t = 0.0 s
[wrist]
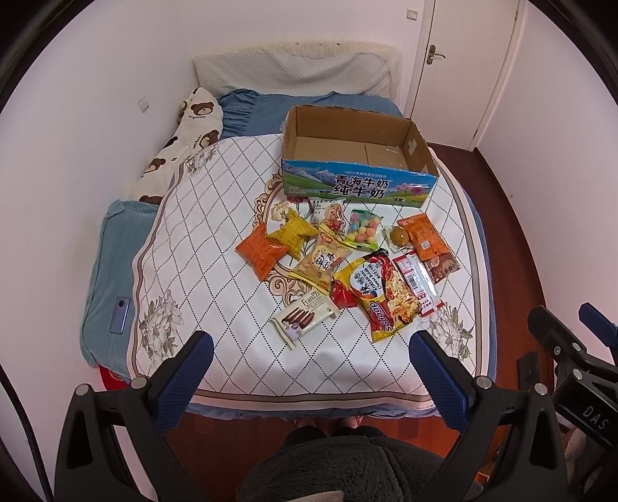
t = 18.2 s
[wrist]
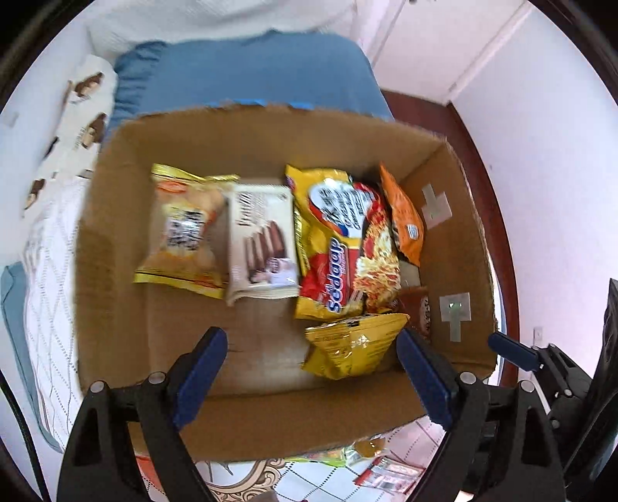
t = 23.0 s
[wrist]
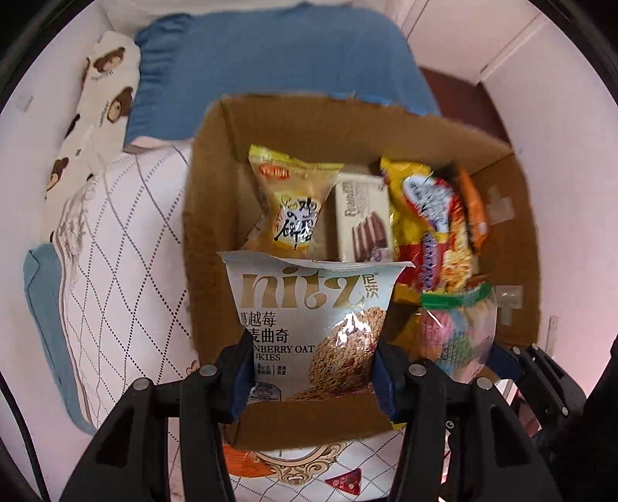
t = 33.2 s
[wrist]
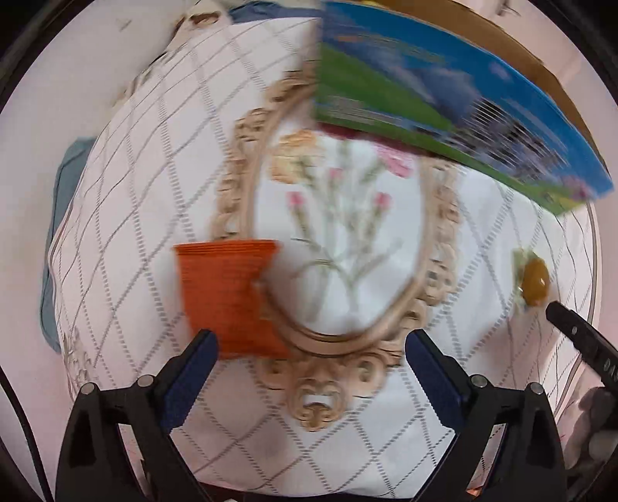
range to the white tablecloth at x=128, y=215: 172 mm
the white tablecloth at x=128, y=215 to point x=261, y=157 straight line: 137 mm
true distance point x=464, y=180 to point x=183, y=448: 365 mm
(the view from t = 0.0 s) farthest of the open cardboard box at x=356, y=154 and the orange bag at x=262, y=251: The open cardboard box
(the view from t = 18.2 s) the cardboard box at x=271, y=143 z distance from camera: 194 mm
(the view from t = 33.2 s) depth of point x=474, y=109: 100 mm
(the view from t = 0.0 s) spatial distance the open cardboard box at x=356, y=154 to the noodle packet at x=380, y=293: 392 mm
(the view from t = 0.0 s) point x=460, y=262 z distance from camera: 473 mm
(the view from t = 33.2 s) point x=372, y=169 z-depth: 163 mm
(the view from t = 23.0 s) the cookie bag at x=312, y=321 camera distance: 87 mm
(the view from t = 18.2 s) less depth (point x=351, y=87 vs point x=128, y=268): Point x=128, y=268
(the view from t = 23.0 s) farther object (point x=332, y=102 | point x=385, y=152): Point x=385, y=152
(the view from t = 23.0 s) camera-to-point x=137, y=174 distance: 218 mm
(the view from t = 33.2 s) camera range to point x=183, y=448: 163 mm
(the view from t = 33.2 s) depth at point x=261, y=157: 166 mm
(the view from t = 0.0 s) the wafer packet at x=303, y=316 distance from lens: 447 mm
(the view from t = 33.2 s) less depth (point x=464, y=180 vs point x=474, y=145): Point x=474, y=145
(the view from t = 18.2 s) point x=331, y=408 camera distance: 163 mm
